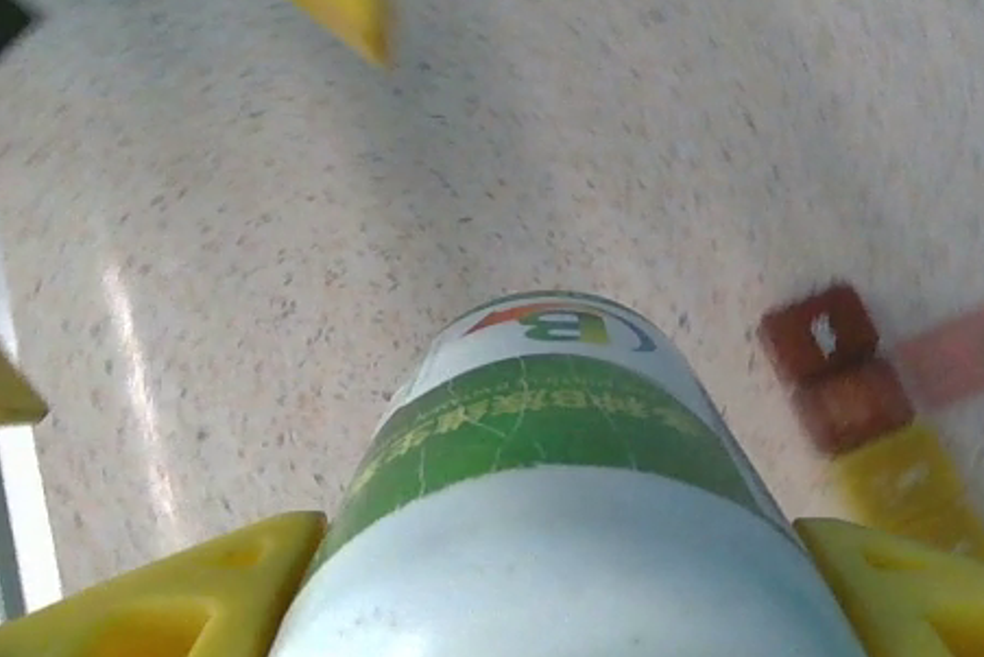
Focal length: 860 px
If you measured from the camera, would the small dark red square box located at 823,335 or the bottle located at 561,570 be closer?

The bottle

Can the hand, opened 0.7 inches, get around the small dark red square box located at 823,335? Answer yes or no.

No

